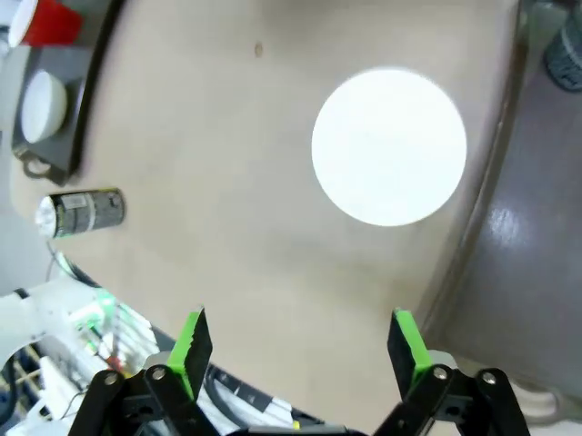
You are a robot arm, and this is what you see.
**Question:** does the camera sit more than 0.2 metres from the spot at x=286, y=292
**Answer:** yes

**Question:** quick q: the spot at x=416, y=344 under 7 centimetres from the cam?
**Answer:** no

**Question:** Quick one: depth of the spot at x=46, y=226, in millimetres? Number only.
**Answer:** 298

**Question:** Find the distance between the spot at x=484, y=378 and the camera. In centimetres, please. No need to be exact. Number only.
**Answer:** 8

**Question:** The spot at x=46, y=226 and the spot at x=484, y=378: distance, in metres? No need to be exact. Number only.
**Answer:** 0.40

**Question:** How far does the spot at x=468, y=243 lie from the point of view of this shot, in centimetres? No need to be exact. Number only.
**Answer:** 25

